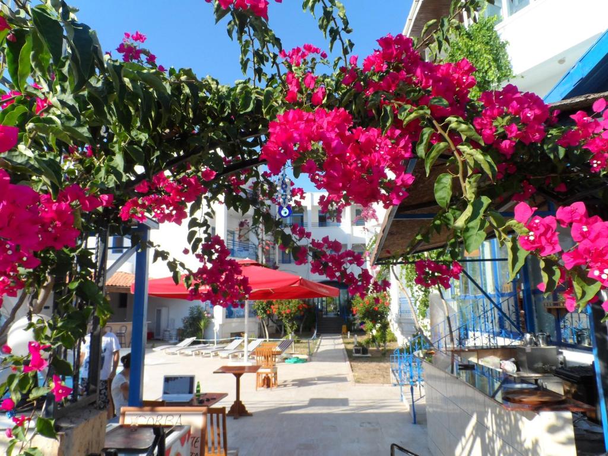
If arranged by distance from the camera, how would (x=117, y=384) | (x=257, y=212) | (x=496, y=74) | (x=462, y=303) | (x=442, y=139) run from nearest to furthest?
(x=442, y=139) → (x=257, y=212) → (x=117, y=384) → (x=496, y=74) → (x=462, y=303)

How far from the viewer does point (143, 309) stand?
18.1 feet

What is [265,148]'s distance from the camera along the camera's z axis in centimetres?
188

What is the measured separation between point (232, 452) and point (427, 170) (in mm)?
4738

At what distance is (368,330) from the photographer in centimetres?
1592

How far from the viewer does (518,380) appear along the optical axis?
140 inches

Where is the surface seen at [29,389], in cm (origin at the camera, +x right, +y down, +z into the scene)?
(-102, 60, 162)

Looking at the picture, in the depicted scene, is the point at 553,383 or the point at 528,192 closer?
the point at 528,192

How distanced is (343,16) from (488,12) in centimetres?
790

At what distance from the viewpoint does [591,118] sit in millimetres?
2115

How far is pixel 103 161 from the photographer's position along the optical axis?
211cm

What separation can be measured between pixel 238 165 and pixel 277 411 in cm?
597

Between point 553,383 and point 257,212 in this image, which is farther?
point 553,383

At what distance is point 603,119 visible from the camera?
2045 mm

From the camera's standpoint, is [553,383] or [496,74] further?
[496,74]

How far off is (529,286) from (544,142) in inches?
171

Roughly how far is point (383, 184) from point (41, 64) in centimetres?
140

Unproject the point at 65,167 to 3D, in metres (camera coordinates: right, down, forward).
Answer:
(-1.38, -0.35, 2.52)

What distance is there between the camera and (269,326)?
25.9 metres

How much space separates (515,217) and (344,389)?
841 cm

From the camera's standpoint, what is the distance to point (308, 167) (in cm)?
181

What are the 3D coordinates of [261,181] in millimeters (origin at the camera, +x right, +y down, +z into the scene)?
(-335, -368, 3436)

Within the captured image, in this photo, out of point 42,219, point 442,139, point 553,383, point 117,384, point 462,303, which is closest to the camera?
point 42,219
